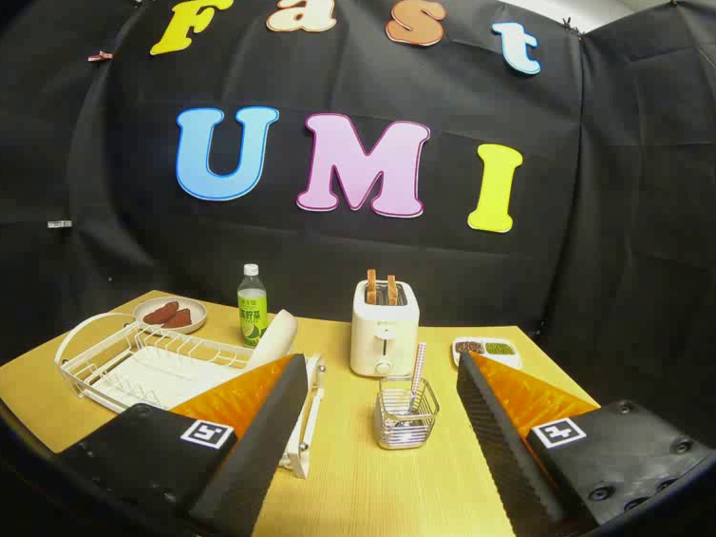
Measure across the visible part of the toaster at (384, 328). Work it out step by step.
Physical size ≈ 11.4 cm
Edge pixels: (351, 327), (416, 330)
Size in the image = √((416 - 351)² + (330 - 327)²) = 65 px
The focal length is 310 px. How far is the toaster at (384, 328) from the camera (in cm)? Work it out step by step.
Depth = focal length · physical size / size in the image = 310 · 11.4 / 65 = 54.4 cm
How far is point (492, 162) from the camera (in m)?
0.896
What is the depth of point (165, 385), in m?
0.361
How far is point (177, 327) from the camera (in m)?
0.553
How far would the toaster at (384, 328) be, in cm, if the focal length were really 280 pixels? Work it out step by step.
Depth = focal length · physical size / size in the image = 280 · 11.4 / 65 = 49.1 cm
